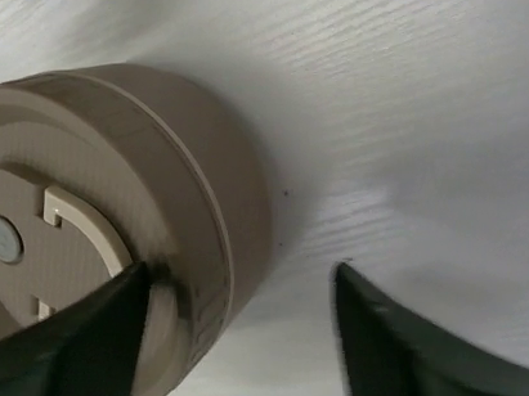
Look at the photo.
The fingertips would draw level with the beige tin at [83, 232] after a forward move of 9 millimetres.
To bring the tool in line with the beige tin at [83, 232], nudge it left.
